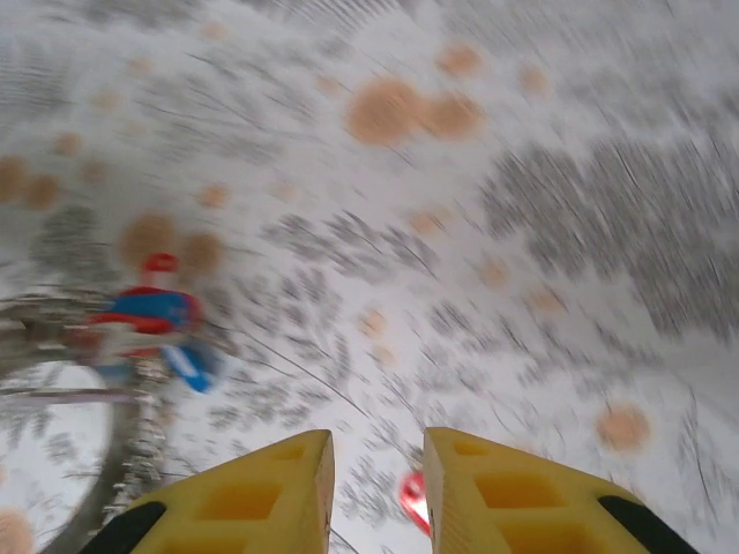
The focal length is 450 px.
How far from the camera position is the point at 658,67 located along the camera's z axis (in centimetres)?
24.5

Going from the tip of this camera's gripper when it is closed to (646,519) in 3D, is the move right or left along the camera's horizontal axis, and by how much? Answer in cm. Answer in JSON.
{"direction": "right", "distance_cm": 3.4}

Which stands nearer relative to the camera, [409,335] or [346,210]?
[409,335]

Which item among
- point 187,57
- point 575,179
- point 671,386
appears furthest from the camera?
point 187,57

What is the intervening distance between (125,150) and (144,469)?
0.698ft

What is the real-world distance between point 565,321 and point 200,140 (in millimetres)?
253

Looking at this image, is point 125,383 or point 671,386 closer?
point 671,386

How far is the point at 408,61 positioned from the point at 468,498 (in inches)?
10.81

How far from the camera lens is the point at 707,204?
0.727 feet

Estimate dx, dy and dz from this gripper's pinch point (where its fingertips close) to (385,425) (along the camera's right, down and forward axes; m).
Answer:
(0.005, 0.040, 0.136)

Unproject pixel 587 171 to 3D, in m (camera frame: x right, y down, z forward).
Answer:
(0.114, -0.056, 0.239)

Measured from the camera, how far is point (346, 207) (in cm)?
26.6

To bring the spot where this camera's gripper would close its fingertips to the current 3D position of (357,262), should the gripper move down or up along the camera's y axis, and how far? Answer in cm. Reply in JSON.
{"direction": "up", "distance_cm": 4.4}

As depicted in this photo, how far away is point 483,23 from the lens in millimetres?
277

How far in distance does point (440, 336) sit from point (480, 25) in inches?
7.62

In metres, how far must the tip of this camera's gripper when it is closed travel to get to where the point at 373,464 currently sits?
0.14

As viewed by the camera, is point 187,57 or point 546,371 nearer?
point 546,371

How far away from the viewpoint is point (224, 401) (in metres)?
0.25

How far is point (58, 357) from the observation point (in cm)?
26.4

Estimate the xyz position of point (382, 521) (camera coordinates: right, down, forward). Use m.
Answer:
(0.005, 0.119, 0.218)

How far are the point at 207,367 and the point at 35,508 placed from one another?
13.2 centimetres

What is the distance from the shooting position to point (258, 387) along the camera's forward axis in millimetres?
250

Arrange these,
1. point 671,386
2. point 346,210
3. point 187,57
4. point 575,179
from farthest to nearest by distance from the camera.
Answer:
1. point 187,57
2. point 346,210
3. point 575,179
4. point 671,386

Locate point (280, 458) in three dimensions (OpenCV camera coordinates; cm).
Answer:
(-1.6, 3.1, 7.7)

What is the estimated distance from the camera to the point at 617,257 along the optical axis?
0.23 metres

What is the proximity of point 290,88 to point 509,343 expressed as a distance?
212 millimetres

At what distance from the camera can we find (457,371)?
22.8 centimetres
